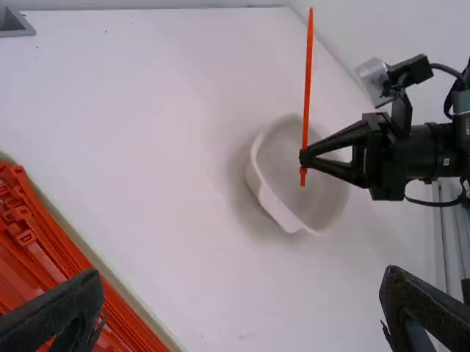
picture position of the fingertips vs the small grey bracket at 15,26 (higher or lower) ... lower
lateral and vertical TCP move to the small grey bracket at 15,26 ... 21.7 centimetres left, 8.4 centimetres up
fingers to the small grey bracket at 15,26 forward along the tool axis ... 24.0 centimetres
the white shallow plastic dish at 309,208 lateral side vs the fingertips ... right
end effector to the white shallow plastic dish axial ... 27.0 centimetres
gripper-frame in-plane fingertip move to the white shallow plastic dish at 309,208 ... 9.4 centimetres right, 14.0 centimetres down
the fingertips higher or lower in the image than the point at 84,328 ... higher
